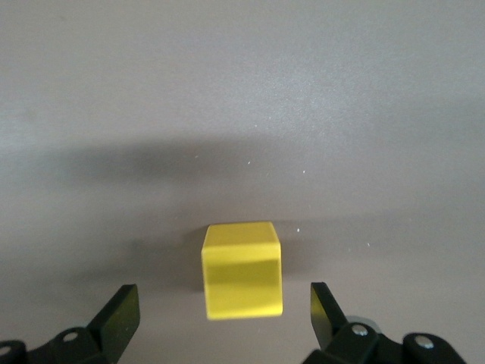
(1) For the block, is its width over 110 mm? Reply YES or NO.
Solution: NO
(2) Could you estimate how far the block is from the camera?
Solution: About 186 mm
